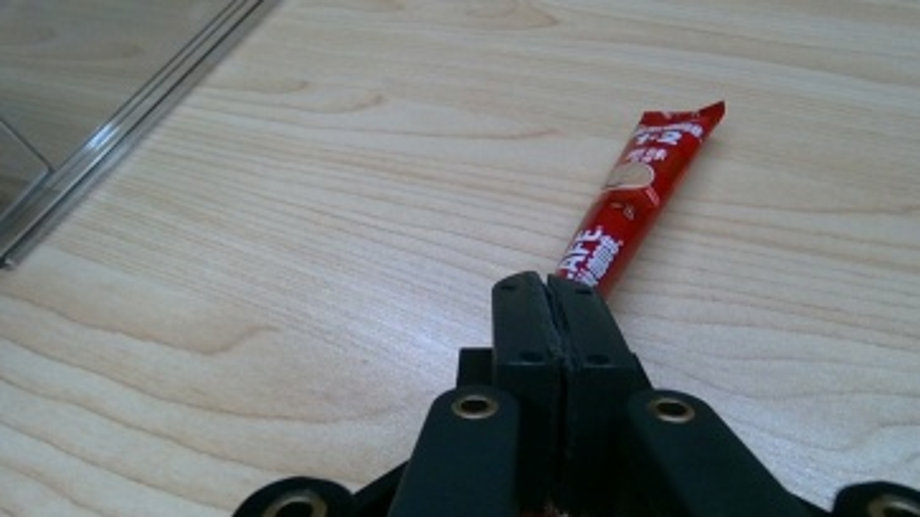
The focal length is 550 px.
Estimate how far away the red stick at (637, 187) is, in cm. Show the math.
Actual span ≈ 1.7 cm
Opposite edges: (612, 171), (663, 204)
Span in the image = √((663 - 612)² + (204 - 171)²) = 61 px
Distance from the camera = focal length × actual span / span in the image = 550 × 1.7 / 61 = 15.3 cm
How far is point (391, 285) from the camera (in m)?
0.15
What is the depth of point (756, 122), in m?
0.18
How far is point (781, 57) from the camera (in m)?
0.20
